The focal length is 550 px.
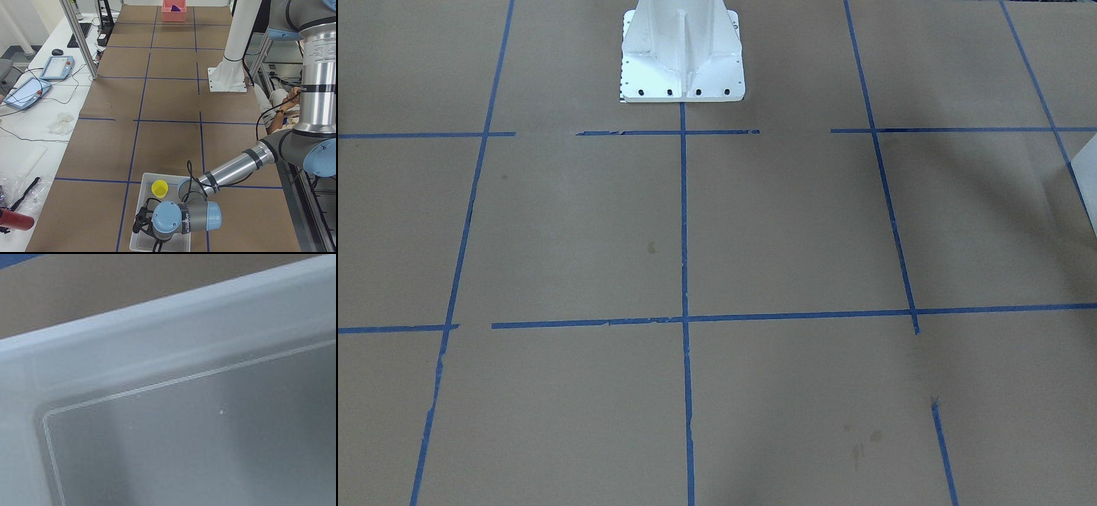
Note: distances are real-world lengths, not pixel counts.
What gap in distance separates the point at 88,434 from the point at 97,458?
0.044 feet

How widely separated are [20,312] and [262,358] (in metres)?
0.130

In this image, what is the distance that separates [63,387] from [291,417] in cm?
11.8

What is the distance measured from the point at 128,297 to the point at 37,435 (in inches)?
3.46

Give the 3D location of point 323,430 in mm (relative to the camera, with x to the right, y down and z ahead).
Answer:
(77, 26, 285)

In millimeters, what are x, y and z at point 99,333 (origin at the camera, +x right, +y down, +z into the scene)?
(-24, -16, 192)

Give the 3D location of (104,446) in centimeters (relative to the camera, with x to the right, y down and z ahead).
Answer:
(-3.3, 3.5, 28.5)

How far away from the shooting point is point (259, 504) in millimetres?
281

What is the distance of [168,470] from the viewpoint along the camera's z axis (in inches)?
11.16

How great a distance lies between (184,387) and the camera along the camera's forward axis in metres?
0.289

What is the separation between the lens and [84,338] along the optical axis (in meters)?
0.192

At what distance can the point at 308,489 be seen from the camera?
0.924 ft

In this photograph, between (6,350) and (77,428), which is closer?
(6,350)

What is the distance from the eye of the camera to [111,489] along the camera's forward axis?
283 millimetres

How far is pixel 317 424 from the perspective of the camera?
28.5cm

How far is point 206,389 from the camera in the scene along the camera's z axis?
0.947ft

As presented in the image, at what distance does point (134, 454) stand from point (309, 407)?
0.091m

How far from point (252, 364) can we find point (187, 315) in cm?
9.2

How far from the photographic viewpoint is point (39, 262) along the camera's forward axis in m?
0.298

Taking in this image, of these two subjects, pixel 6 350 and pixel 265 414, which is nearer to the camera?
pixel 6 350
